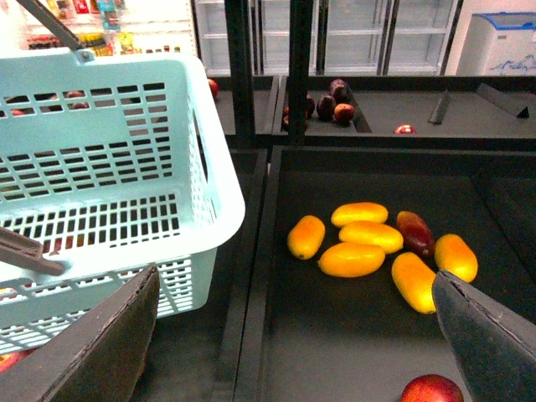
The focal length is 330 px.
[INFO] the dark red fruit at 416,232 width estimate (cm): 5.2
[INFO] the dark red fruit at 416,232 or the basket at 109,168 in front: basket
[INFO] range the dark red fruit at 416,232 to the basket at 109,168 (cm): 55.1
